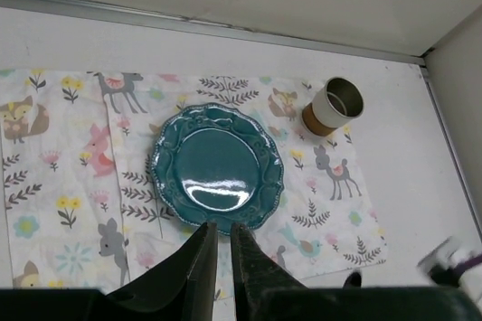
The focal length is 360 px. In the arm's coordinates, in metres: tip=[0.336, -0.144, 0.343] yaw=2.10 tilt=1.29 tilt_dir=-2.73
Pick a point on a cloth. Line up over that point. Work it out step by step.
Cloth: pixel (85, 207)
Spot straight below the gripper: (130, 296)
Error right in the picture ≈ -0.066 m
Error up in the picture ≈ 0.106 m
Picture right, in the arm's axes = (cos(yaw), sin(yaw)) = (cos(2.10), sin(2.10)) = (-0.505, 0.863)
Picture up, in the arm's axes = (-sin(yaw), cos(yaw)) = (-0.863, -0.505)
Move = error right × picture right + error up × picture up = -0.066 × (-0.505, 0.863) + 0.106 × (-0.863, -0.505) = (-0.058, -0.110) m
Target = tip + move = (0.336, -0.144) + (-0.058, -0.110) = (0.278, -0.254) m
Distance to move = √((-0.058)² + (-0.110)²) = 0.124 m
Lined up before the move (within 0.02 m)? 0.124 ≥ 0.02, so no
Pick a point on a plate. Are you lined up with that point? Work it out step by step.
Plate: pixel (216, 163)
Spot straight below the gripper: (130, 296)
Error right in the picture ≈ 0.105 m
Error up in the picture ≈ 0.195 m
Picture right, in the arm's axes = (cos(yaw), sin(yaw)) = (cos(2.10), sin(2.10)) = (-0.505, 0.863)
Picture up, in the arm's axes = (-sin(yaw), cos(yaw)) = (-0.863, -0.505)
Move = error right × picture right + error up × picture up = 0.105 × (-0.505, 0.863) + 0.195 × (-0.863, -0.505) = (-0.221, -0.008) m
Target = tip + move = (0.336, -0.144) + (-0.221, -0.008) = (0.115, -0.152) m
Distance to move = √((-0.221)² + (-0.008)²) = 0.221 m
Lined up (within 0.02 m)? 0.221 ≥ 0.02, so no
